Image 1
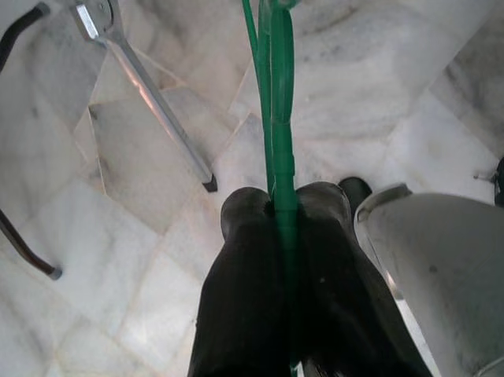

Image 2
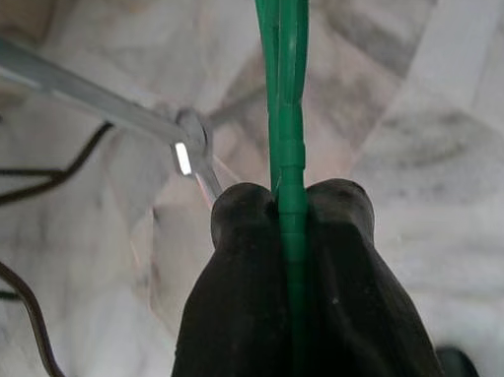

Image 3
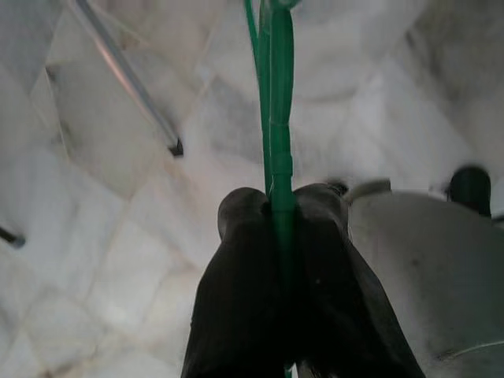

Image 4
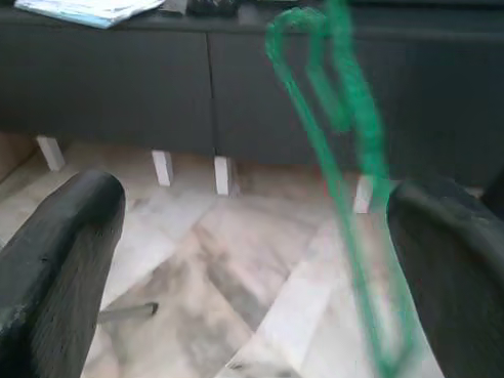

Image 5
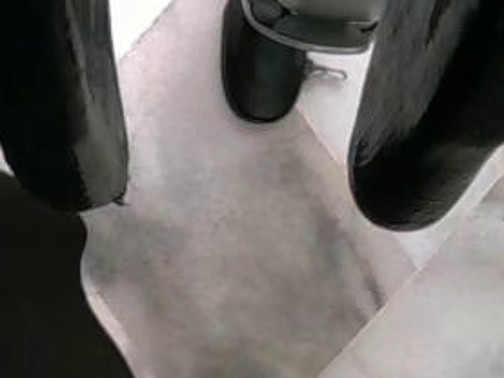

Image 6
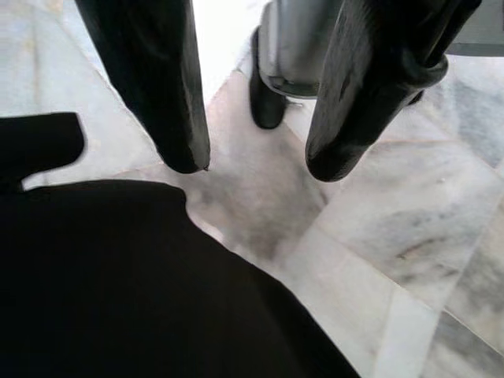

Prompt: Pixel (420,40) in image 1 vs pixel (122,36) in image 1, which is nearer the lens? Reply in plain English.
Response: I'd say pixel (122,36) in image 1.

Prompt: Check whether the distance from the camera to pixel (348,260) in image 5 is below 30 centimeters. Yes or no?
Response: no

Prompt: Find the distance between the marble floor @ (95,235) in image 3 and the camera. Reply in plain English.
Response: 70.0 centimeters.

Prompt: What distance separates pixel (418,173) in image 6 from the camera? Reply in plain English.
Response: Approximately 64.8 centimeters.

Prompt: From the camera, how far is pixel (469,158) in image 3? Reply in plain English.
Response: The depth is 57.6 centimeters.

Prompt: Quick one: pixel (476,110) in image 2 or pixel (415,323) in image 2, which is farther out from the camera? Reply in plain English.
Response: Pixel (476,110) in image 2 is further away.

